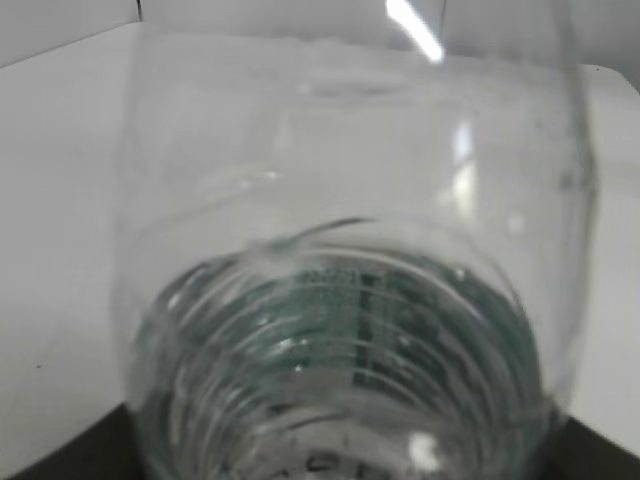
(1) Please tell me the depth of point (82, 235) as seen from the camera. Roughly is fine.
Solution: 24 centimeters
(2) Quick one: depth of point (48, 117)? Roughly is fine.
Solution: 35 centimeters
(3) depth check: point (96, 71) vs point (602, 286), which is farther
Solution: point (96, 71)
(4) For my depth test, please say which of point (79, 172) and point (619, 414) is the farther object.
Solution: point (79, 172)
(5) I need the actual distance from point (602, 286) to point (61, 235), not the on-screen one. Roughly is fine.
Solution: 25 centimeters
